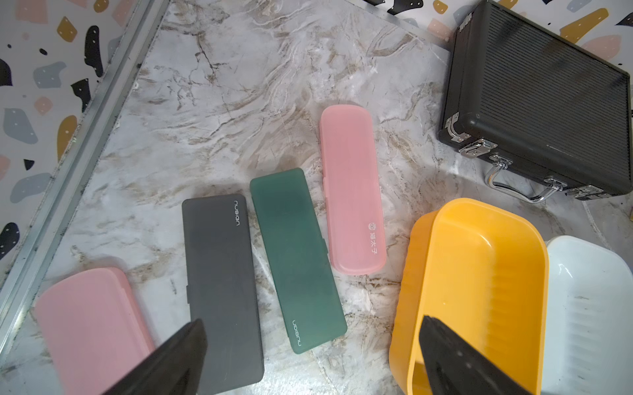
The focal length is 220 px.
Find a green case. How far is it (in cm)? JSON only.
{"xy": [286, 217], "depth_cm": 26.9}
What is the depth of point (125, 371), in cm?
22.4
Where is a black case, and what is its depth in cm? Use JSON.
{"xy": [537, 106], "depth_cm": 31.5}
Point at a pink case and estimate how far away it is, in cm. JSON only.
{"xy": [348, 148], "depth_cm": 30.1}
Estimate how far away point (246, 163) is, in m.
0.291
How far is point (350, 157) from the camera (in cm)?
30.1
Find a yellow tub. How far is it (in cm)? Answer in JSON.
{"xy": [478, 252], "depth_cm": 33.3}
